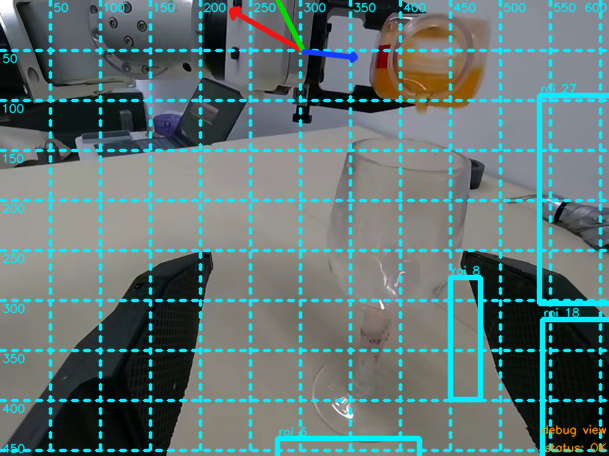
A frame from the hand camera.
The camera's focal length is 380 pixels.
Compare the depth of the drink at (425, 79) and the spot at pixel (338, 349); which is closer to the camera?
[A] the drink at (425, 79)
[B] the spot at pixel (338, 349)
A
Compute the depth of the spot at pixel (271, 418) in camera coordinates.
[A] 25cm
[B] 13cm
A
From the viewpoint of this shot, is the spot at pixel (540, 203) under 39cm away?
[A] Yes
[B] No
B
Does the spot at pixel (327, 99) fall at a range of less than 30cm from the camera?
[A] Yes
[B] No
A
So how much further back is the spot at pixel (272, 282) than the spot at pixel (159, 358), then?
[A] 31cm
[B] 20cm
A
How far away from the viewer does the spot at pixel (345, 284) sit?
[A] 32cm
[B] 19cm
B
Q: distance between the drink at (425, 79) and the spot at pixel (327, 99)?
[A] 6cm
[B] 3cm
A
